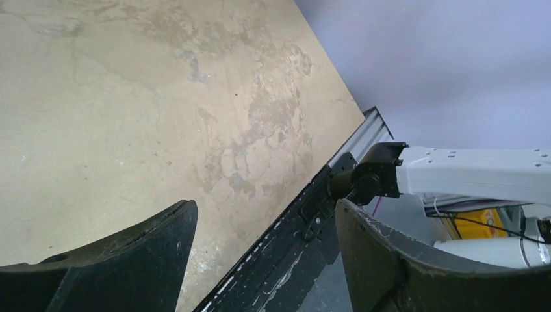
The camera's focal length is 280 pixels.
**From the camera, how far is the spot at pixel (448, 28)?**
Approximately 546 mm.

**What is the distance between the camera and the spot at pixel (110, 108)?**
Somewhere near 333 mm.

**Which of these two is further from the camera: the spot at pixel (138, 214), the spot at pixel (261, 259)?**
The spot at pixel (261, 259) is further away.

